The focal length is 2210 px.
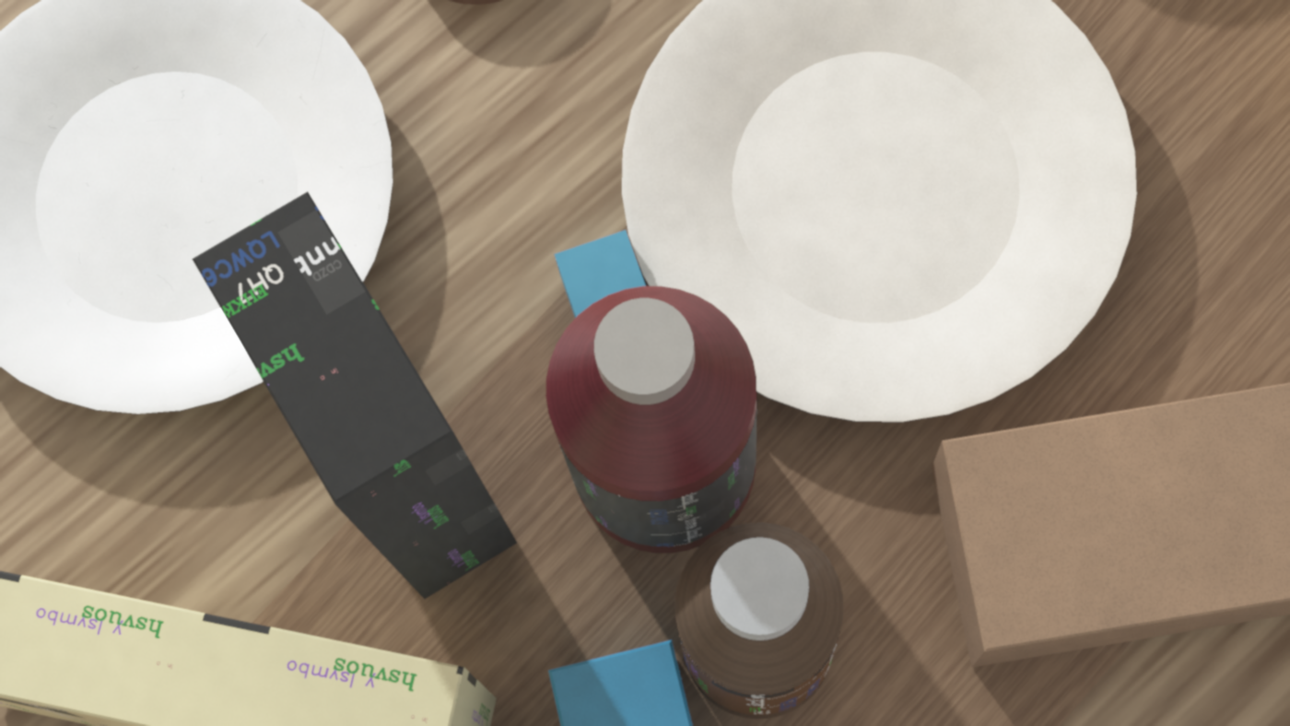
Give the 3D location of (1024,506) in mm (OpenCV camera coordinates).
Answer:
(132, 50, 769)

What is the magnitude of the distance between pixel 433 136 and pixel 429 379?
3.85 inches

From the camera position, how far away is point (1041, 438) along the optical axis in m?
0.775

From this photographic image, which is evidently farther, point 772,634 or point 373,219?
point 373,219

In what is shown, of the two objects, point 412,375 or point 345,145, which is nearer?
point 412,375

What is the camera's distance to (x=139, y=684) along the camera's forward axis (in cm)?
71.7

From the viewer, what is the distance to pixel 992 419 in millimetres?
825

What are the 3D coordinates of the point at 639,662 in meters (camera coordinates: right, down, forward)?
(-0.002, 0.104, 0.764)

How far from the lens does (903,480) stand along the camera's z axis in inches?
32.33

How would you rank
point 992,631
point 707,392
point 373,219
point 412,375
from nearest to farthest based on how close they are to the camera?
point 412,375
point 707,392
point 992,631
point 373,219

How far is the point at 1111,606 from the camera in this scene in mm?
759

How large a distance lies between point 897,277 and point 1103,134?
94 millimetres

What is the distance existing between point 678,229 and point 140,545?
234mm

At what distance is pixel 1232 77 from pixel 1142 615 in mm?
227

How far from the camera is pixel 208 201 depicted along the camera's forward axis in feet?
2.818

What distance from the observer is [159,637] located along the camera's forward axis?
2.366 feet

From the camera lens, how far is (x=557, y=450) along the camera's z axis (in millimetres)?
830

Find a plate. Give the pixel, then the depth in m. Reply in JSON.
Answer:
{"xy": [883, 193], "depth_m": 0.846}

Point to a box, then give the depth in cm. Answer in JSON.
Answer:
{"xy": [354, 396], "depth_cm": 64.7}
